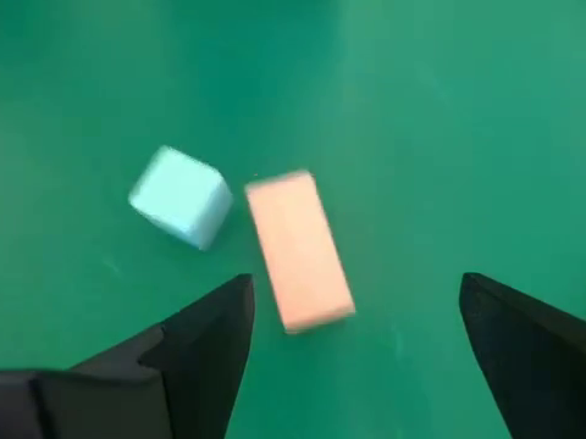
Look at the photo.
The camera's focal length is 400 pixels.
depth of the spot at pixel (457,411)
In inches, please. No need to be exact.
7
Checking: how far is the spot at pixel (169,296) from my camera right now in inches? No need to be exact.
8
Can you tell me whether the spot at pixel (298,403) or the spot at pixel (169,72) is closer to the camera?
spot at pixel (298,403)
Estimate the distance from the camera to the spot at pixel (379,282). In inches, please. No need to be exact.
8
The spot at pixel (488,144) is how far from the camera in inches? No need to be exact.
8
Estimate depth: the spot at pixel (383,231). In inches, please. No need to be exact.
8
